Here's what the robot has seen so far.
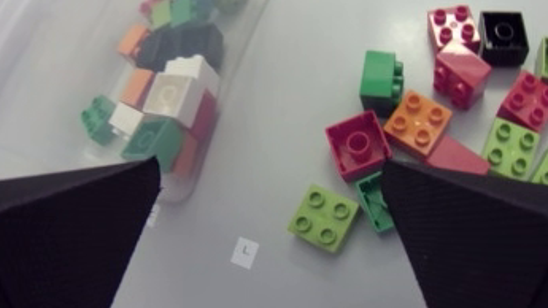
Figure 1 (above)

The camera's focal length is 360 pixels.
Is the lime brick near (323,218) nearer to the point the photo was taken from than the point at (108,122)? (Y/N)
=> N
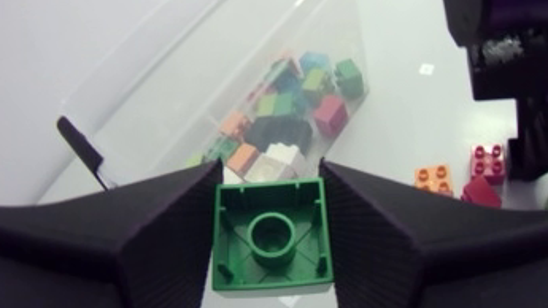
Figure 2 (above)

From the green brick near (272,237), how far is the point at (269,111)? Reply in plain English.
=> That's roughly 6.8 inches.
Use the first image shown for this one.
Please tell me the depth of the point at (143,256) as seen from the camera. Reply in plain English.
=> Roughly 10.0 inches from the viewpoint.
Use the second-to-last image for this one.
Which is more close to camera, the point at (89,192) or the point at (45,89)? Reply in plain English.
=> the point at (89,192)
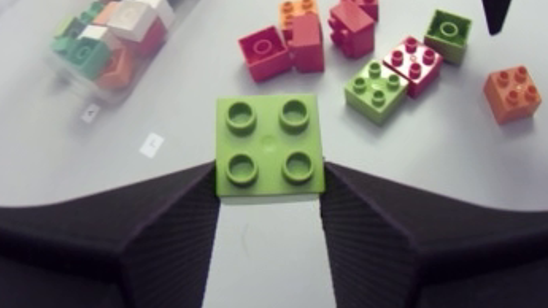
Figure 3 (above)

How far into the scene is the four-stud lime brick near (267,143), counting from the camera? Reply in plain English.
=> Approximately 4.1 inches.
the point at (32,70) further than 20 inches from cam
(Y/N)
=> N
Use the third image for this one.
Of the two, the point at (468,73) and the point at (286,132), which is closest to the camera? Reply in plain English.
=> The point at (286,132) is closer to the camera.
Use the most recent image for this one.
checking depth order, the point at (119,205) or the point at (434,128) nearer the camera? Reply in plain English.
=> Looks like the point at (119,205).
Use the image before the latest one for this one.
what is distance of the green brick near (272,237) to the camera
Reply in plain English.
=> Its depth is about 4.0 inches.
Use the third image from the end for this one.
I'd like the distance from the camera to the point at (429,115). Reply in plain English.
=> Around 7.7 inches.
